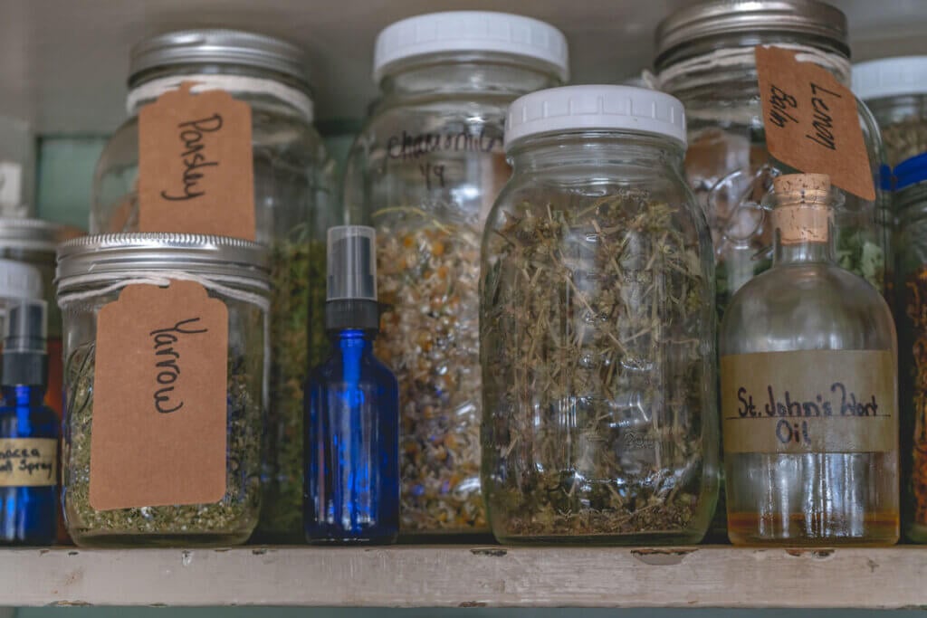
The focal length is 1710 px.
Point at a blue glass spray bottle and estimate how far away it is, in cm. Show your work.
Pixel: (350, 409)
Endpoints: (350, 225), (353, 542)
Span in pixels = √((353 − 350)² + (542 − 225)²) = 317 px
True span ≈ 13.2 cm
Distance = focal length × true span ÷ span in pixels = 1710 × 13.2 ÷ 317 = 71.2 cm
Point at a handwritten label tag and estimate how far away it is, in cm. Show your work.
Pixel: (160, 399)
Endpoints: (151, 505), (174, 280)
Span in pixels = √((174 − 151)² + (505 − 280)²) = 226 px
True span ≈ 9.3 cm
Distance = focal length × true span ÷ span in pixels = 1710 × 9.3 ÷ 226 = 70.4 cm
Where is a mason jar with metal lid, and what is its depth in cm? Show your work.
Pixel: (275, 211)
Endpoints: (208, 30), (301, 537)
Span in pixels = √((301 − 208)² + (537 − 30)²) = 515 px
True span ≈ 24.3 cm
Distance = focal length × true span ÷ span in pixels = 1710 × 24.3 ÷ 515 = 80.7 cm
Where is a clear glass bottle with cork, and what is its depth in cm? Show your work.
Pixel: (808, 388)
Endpoints: (800, 175), (817, 541)
Span in pixels = √((817 − 800)² + (541 − 175)²) = 366 px
True span ≈ 14.2 cm
Distance = focal length × true span ÷ span in pixels = 1710 × 14.2 ÷ 366 = 66.3 cm
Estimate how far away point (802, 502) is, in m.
0.65
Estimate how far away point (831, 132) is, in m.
0.72
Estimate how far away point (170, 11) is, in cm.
79.8
